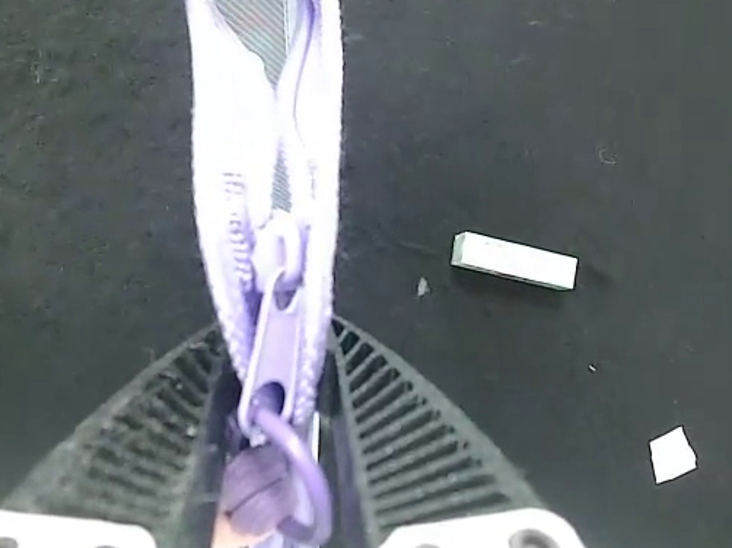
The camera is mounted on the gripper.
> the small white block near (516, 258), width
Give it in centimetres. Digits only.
1.9
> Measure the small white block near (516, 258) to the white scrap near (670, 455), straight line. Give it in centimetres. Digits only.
12.7
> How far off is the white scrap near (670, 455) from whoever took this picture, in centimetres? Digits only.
33.2
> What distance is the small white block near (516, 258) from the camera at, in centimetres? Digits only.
32.4
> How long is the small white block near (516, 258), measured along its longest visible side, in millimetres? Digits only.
63
